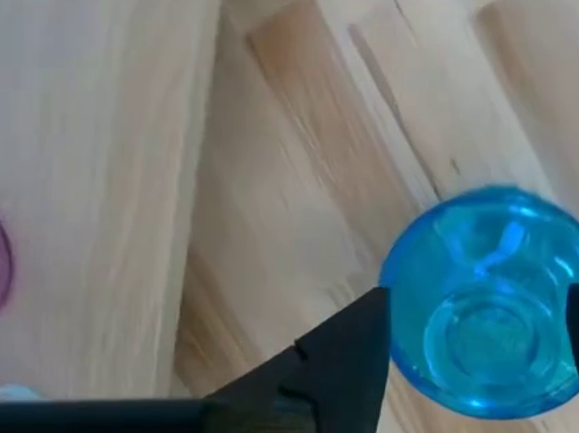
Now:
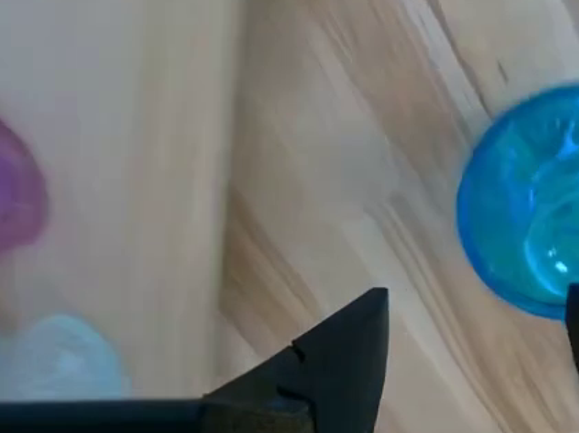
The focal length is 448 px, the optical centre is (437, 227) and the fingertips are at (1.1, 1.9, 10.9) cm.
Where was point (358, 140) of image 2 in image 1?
[318, 222]
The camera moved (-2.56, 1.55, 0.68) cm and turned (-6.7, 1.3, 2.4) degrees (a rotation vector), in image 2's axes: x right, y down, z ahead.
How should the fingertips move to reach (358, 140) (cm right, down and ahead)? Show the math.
Same point in image 1: (318, 222)
Lens distortion: small
With the camera's turn undone = (318, 222) rotated by (6.7, -1.3, -2.4) degrees = (305, 174)
Disparity in x = 305 − 358 = -53 px
Pixels from centre = 305 − 437 = -132 px
Depth = (focal length × move right − pixels from centre × move ahead) ÷ disparity = (448 × (-2.56) − (-132) × 0.68) ÷ (-53) = (-1146.88 − (-89.76)) ÷ (-53) = -1057.12 ÷ (-53) = 19.9 cm
Right of the camera = (x − centre x) × depth ÷ focal length = (358 − 437) × 19.9 ÷ 448 = -3.5 cm
Down from the camera = (y − centre y) × depth ÷ focal length = (140 − 227) × 19.9 ÷ 448 = -3.9 cm
Offset = (right, down, depth) − fingertips = (-3.5, -3.9, 19.9) − (1.1, 1.9, 10.9) = (-4.6, -5.8, 9.0) cm
Between the fingers? no
